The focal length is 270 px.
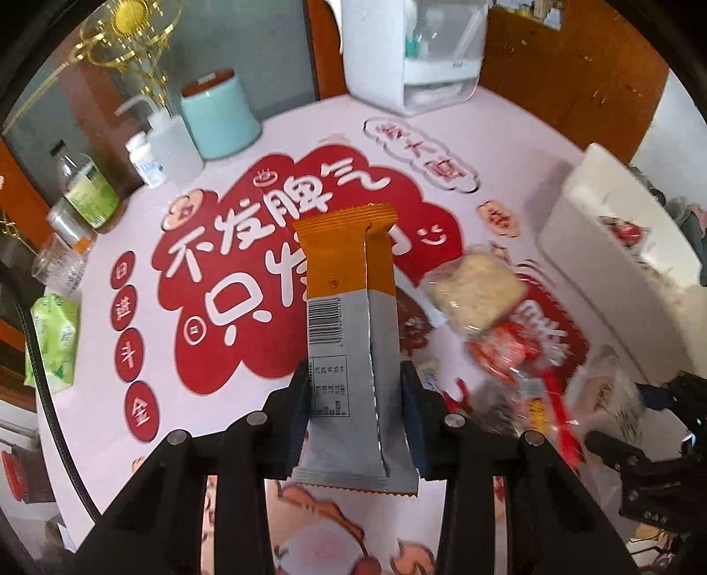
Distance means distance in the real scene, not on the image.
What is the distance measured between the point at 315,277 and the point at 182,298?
0.677 ft

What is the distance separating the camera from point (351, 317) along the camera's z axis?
105mm

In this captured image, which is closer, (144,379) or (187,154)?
(144,379)

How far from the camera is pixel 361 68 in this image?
0.330 metres

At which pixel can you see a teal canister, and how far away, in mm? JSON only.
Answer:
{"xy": [220, 117], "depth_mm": 296}

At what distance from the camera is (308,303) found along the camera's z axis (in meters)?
0.113

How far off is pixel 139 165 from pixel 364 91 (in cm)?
40.1

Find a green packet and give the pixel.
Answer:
(53, 343)

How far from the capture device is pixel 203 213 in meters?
0.300

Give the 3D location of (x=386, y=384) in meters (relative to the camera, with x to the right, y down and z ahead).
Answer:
(0.013, 0.032, 0.100)

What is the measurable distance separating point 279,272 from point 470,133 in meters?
0.383

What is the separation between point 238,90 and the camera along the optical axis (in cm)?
28.4

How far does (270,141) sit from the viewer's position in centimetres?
36.6

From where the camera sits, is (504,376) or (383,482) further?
(504,376)

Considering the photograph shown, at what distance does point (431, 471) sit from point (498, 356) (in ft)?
0.467

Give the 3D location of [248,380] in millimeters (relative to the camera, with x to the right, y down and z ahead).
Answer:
(-86, 67, 207)

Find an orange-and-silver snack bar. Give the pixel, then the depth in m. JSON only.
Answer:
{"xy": [348, 335], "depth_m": 0.103}

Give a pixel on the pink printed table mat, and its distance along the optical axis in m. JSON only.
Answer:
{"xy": [146, 319], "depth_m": 0.238}

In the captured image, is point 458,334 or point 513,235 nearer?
point 458,334

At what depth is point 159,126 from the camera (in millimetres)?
250

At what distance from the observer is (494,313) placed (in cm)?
19.5
